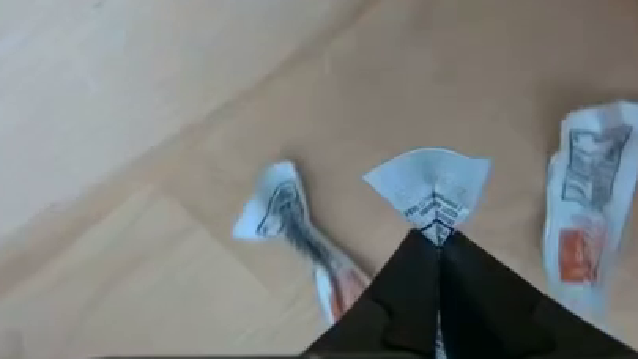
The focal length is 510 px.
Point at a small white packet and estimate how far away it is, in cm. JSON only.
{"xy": [607, 131], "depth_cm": 12.1}
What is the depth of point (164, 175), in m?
0.128
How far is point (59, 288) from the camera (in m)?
0.146
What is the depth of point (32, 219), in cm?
13.5
